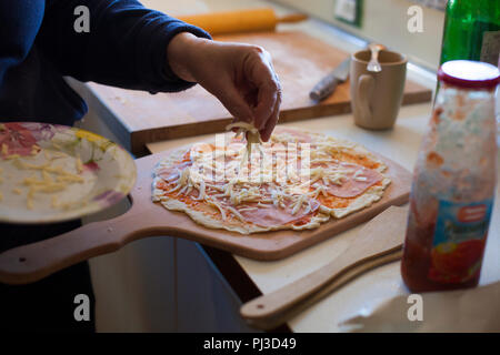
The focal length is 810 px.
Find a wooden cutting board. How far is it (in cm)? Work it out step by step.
Pixel: (212, 114)
Opposite edges: (106, 118), (426, 88)
Apparent size = sqrt((426 - 106)^2 + (118 - 88)^2) = 321 px
Real size ≈ 47.4 cm
Distance = focal length * real size / apparent size = 810 * 47.4 / 321 = 119.6 cm
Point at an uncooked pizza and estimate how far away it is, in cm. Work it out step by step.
Pixel: (269, 181)
Opposite edges: (153, 183), (389, 179)
Apparent size = sqrt((389 - 153)^2 + (183 - 179)^2) = 236 px
Real size ≈ 28.7 cm
Distance = focal length * real size / apparent size = 810 * 28.7 / 236 = 98.5 cm
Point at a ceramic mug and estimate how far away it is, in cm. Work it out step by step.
Pixel: (377, 89)
Opposite edges: (372, 129), (382, 50)
Apparent size = sqrt((382 - 372)^2 + (129 - 50)^2) = 80 px
Real size ≈ 11.0 cm
Distance = focal length * real size / apparent size = 810 * 11.0 / 80 = 111.4 cm
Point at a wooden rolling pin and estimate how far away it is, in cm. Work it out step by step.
Pixel: (240, 20)
Opposite edges: (180, 19), (306, 18)
Apparent size = sqrt((306 - 180)^2 + (19 - 18)^2) = 126 px
Real size ≈ 23.3 cm
Distance = focal length * real size / apparent size = 810 * 23.3 / 126 = 149.8 cm
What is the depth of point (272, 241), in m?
0.887
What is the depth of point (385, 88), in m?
1.114
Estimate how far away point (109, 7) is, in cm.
100.1
